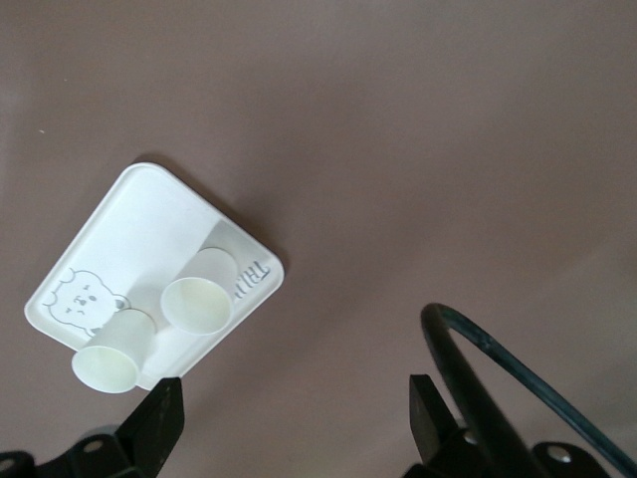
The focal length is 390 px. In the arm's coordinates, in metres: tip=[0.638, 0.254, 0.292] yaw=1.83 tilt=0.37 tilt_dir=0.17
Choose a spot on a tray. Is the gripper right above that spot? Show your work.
Tray: pixel (139, 228)
Where the gripper would land: (316, 170)
Error right in the picture ≈ -0.208 m
Error up in the picture ≈ -0.067 m
Picture right, in the arm's axes = (cos(yaw), sin(yaw)) = (cos(1.83), sin(1.83)) = (-0.256, 0.967)
Picture up, in the arm's axes = (-sin(yaw), cos(yaw)) = (-0.967, -0.256)
Move = error right × picture right + error up × picture up = -0.208 × (-0.256, 0.967) + (-0.067) × (-0.967, -0.256) = (0.118, -0.184) m
Target = tip + move = (0.638, 0.254) + (0.118, -0.184) = (0.756, 0.070) m
Distance to move = √(0.118² + (-0.184)²) = 0.219 m
Lined up (within 0.02 m)? 0.219 ≥ 0.02, so no
